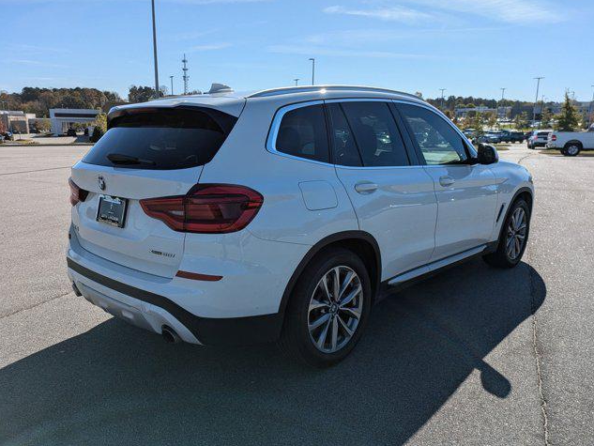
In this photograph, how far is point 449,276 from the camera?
5315mm

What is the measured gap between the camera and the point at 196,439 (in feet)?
8.48

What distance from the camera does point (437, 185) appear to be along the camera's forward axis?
3.99m

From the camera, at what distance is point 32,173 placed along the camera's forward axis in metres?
15.4

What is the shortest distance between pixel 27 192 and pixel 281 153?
10.0 metres

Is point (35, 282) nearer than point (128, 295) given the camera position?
No

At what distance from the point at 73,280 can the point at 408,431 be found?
7.75 ft

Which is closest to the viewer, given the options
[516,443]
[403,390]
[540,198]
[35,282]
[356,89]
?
[516,443]

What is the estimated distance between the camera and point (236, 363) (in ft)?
11.2

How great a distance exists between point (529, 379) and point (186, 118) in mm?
2758

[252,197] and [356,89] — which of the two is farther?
[356,89]

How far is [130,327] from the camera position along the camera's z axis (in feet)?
12.8

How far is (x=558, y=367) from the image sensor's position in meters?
3.37

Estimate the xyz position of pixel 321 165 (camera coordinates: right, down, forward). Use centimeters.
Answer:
(15, -36, 309)

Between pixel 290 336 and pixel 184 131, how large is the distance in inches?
55.1

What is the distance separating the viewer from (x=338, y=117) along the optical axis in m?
3.41

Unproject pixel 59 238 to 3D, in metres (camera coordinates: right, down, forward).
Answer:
(-3.21, 0.20, 6.61)

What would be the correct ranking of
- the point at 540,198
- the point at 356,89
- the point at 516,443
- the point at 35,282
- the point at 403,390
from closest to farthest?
1. the point at 516,443
2. the point at 403,390
3. the point at 356,89
4. the point at 35,282
5. the point at 540,198

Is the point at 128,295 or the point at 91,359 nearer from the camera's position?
the point at 128,295

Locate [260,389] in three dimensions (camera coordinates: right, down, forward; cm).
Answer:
(-23, 105, 309)

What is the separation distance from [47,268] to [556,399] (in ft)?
16.1

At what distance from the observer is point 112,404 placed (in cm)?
289

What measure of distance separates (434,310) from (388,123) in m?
1.72
